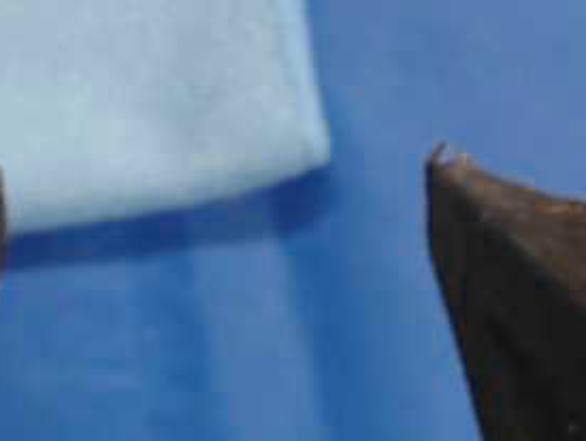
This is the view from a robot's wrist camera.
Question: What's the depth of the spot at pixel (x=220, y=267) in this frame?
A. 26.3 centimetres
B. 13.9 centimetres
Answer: A.

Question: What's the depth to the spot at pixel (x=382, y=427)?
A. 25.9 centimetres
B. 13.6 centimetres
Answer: A.

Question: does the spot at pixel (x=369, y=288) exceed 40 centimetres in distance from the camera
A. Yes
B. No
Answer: B.

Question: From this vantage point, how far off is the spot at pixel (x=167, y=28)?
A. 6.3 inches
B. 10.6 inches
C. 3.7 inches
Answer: B.

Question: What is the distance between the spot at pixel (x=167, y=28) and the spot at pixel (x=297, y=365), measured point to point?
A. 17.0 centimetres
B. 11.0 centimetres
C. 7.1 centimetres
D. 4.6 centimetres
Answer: C.

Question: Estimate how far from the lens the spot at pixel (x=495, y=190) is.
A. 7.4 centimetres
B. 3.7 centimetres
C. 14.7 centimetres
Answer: C.

